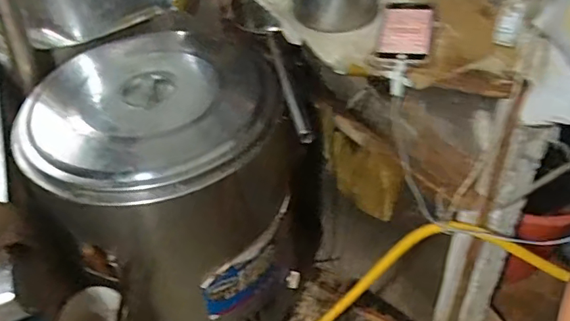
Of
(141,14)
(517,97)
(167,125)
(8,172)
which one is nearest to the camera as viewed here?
(517,97)

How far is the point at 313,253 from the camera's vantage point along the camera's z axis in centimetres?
162.5

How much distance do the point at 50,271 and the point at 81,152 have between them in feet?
0.76

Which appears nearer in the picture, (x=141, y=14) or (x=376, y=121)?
(x=376, y=121)

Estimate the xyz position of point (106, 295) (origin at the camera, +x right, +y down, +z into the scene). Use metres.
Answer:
(-0.359, 0.271, 1.046)

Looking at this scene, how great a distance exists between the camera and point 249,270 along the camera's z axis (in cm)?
115.3

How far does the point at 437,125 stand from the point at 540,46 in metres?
0.29

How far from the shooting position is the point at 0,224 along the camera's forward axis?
0.88 metres

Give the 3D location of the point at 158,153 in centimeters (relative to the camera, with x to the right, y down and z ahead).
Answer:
(-23.2, -1.3, 95.0)

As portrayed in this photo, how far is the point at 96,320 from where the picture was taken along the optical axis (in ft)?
3.52

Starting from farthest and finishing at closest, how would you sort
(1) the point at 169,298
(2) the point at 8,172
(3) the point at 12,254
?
1. (1) the point at 169,298
2. (2) the point at 8,172
3. (3) the point at 12,254

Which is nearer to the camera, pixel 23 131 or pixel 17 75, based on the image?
pixel 23 131

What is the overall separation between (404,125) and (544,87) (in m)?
0.34

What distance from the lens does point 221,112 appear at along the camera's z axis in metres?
1.18

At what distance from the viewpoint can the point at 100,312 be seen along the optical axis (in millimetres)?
1070

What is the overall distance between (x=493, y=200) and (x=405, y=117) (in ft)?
0.81

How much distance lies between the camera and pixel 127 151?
93.7cm

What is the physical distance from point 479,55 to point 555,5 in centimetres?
14.9

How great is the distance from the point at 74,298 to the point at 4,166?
0.943ft

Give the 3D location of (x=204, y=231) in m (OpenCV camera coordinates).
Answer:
(-0.198, 0.174, 1.272)

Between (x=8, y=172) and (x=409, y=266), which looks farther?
(x=409, y=266)

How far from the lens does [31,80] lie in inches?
49.60

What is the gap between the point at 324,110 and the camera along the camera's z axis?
105.1 cm
